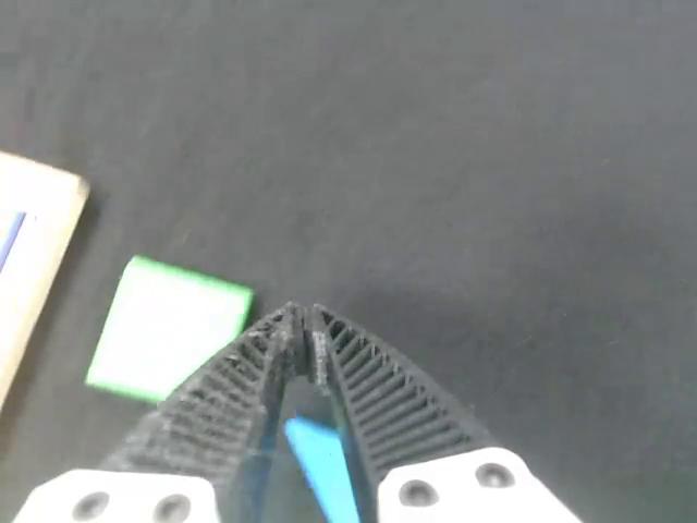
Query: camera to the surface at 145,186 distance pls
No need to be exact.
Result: About 15 centimetres
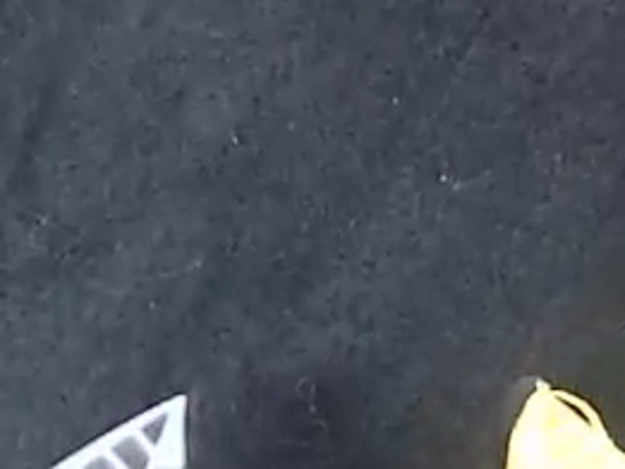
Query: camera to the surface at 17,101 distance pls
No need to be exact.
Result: About 14 centimetres
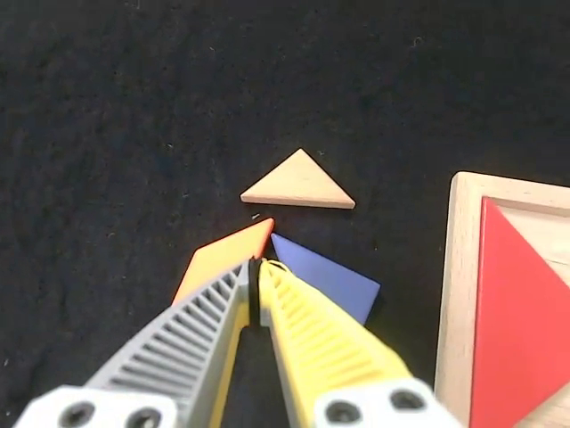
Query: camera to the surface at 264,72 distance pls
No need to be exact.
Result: About 20 centimetres
